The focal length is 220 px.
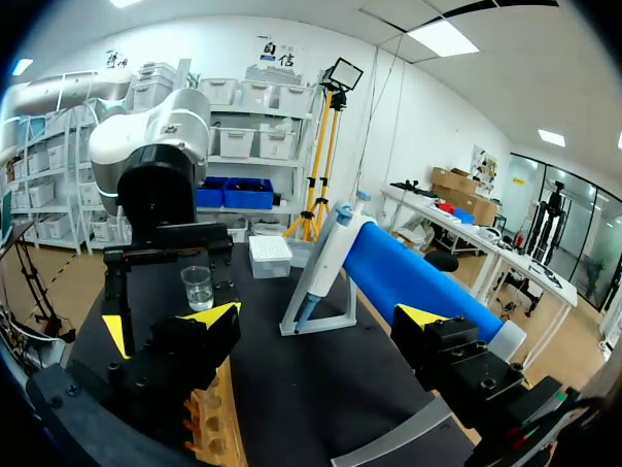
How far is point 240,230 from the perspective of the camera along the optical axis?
71.02 inches

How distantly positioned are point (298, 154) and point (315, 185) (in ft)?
1.324

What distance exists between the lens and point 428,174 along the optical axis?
288.2 centimetres

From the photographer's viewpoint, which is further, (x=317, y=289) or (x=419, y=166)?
(x=419, y=166)

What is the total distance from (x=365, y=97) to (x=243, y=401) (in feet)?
9.133

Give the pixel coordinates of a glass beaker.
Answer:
(198, 287)

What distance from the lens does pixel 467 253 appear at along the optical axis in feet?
9.510

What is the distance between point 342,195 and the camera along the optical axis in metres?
2.616

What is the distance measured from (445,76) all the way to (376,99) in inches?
50.77

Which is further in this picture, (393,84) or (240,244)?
(393,84)

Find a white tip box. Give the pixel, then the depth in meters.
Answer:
[270, 254], 0.568 meters

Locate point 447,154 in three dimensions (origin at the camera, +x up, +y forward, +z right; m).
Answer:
(1.280, 2.838, 2.197)

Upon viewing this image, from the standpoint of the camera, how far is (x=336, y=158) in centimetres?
239.1

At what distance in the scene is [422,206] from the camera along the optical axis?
187.0 centimetres

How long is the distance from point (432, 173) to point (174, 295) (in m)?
3.458

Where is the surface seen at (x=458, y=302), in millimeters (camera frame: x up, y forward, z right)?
(-52, 129, 110)

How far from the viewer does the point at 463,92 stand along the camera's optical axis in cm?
226.2

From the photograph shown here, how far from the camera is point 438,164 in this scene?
285.8 cm

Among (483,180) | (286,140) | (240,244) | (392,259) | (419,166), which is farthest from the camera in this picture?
(483,180)
